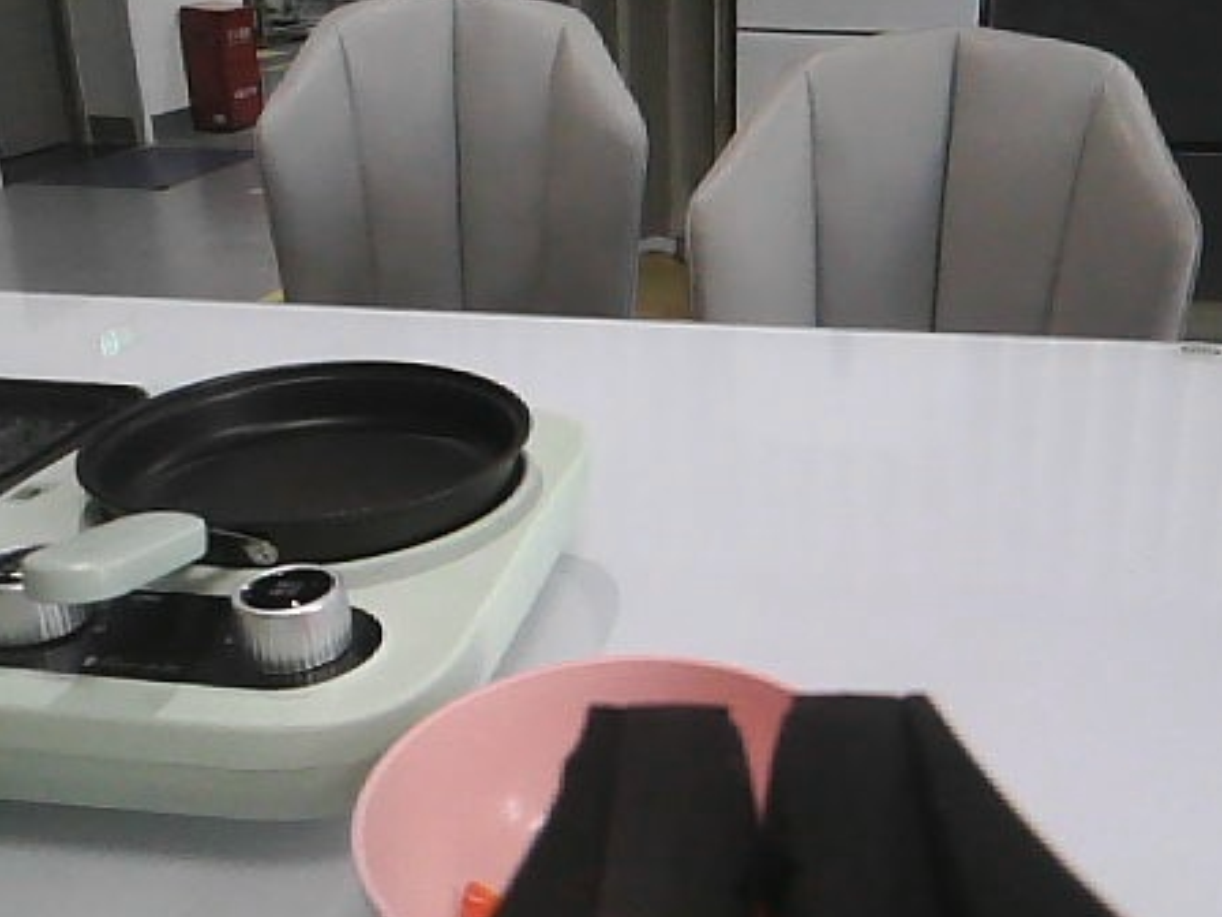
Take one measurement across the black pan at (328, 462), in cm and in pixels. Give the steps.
Real size: about 15.7 cm
Edge pixels: (77, 470), (519, 456)
Size in the image = sqrt((519 - 77)^2 + (470 - 456)^2) = 442 px
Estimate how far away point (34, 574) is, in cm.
36.6
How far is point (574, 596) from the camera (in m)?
0.561
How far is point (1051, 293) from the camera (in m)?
1.302
